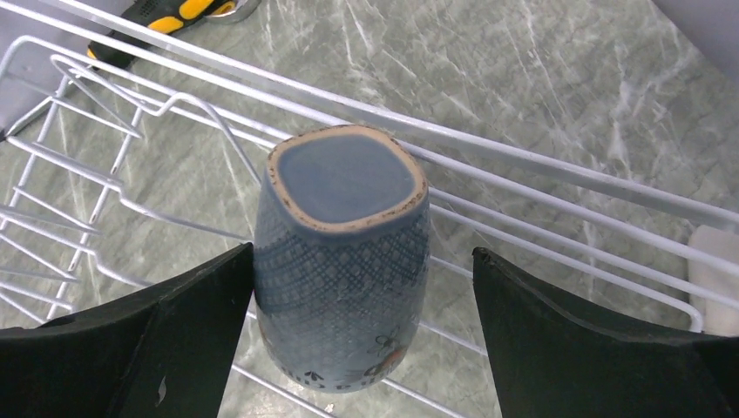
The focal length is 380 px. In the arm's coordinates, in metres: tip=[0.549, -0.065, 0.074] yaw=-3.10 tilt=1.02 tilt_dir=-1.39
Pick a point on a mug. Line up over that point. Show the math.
Mug: pixel (342, 212)
Spot straight below the gripper: (361, 254)
Gap right in the image ≈ 0.008 m, after correcting for the viewing angle (in raw pixels, the point is left of the landing spot)
Gap up in the image ≈ 0.011 m
Image right, in the arm's axes = (cos(yaw), sin(yaw)) = (cos(-3.10), sin(-3.10)) = (-0.999, -0.042)
Image up, in the arm's axes = (-sin(yaw), cos(yaw)) = (0.042, -0.999)
Move = gap right * image right + gap up * image up = 0.008 * (-0.999, -0.042) + 0.011 * (0.042, -0.999) = (-0.008, -0.011) m
New position = tip + move = (0.549, -0.065) + (-0.008, -0.011) = (0.541, -0.076) m
Distance to move = sqrt((-0.008)^2 + (-0.011)^2) = 0.014 m
Lined up to begin with (within 0.02 m)? 0.014 < 0.02, so yes
